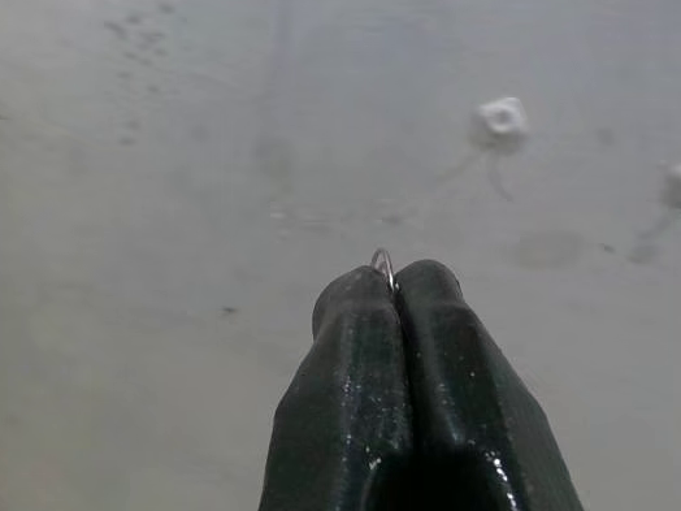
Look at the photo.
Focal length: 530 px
Report the depth value at pixel [539, 209].
A) 0.38 m
B) 0.56 m
B) 0.56 m
What's the depth to pixel [131, 7]?
A) 0.62 m
B) 0.41 m
A) 0.62 m
What's the z-distance of pixel [369, 27] from the camera?
A) 0.28 m
B) 0.14 m
C) 0.56 m
D) 0.07 m
C) 0.56 m
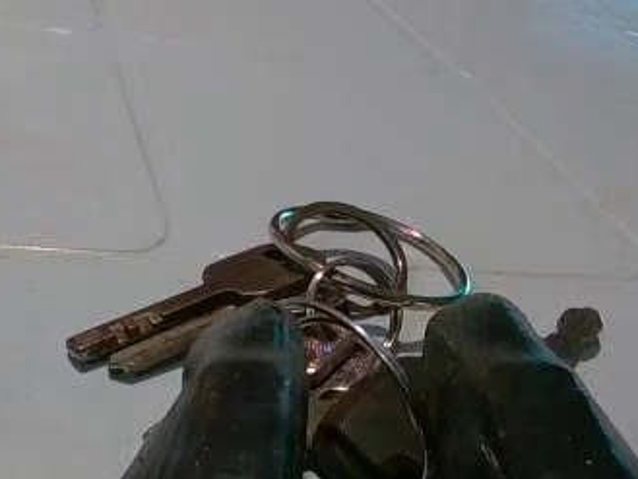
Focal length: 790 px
Report the depth value at pixel [493, 84].
A) 1.77 m
B) 0.26 m
C) 0.94 m
D) 0.50 m
B) 0.26 m
What's the depth to pixel [319, 8]?
A) 0.56 m
B) 0.30 m
C) 0.16 m
D) 0.08 m
B) 0.30 m
What's the z-distance of pixel [74, 10] from the camera?
A) 0.24 m
B) 0.46 m
C) 0.88 m
A) 0.24 m
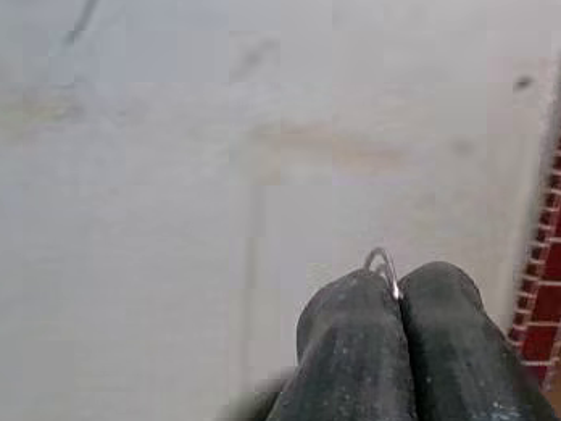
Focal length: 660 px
Report the depth value at pixel [453, 284].
A) 0.05 m
B) 0.08 m
B) 0.08 m
What's the depth to pixel [84, 39]?
A) 0.27 m
B) 0.56 m
C) 0.13 m
B) 0.56 m
What's the z-distance of pixel [103, 7] from the camera?
A) 0.56 m
B) 1.05 m
C) 0.29 m
A) 0.56 m
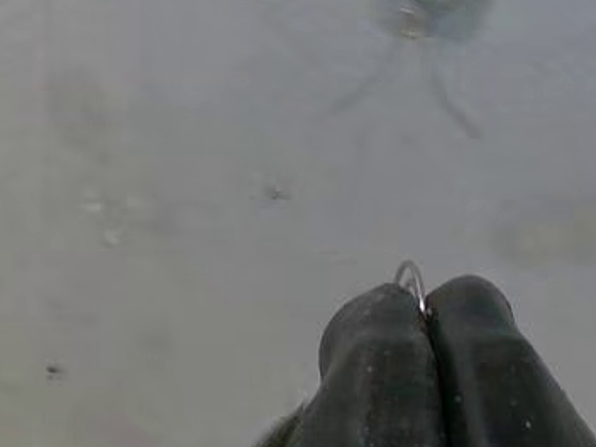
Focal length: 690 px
Report the depth value at pixel [451, 229].
A) 0.83 m
B) 0.40 m
B) 0.40 m
What's the depth to pixel [109, 403]?
A) 0.28 m
B) 1.03 m
C) 0.54 m
C) 0.54 m
What's the z-distance of pixel [75, 242] from the camera?
A) 1.05 m
B) 0.75 m
C) 0.53 m
C) 0.53 m
